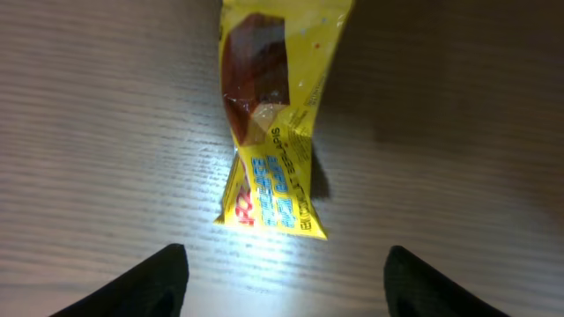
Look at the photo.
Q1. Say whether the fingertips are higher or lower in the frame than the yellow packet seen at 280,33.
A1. lower

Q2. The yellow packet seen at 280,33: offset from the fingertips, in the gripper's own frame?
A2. left: 1 mm, up: 68 mm, forward: 36 mm

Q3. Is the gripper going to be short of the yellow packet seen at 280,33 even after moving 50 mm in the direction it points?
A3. no

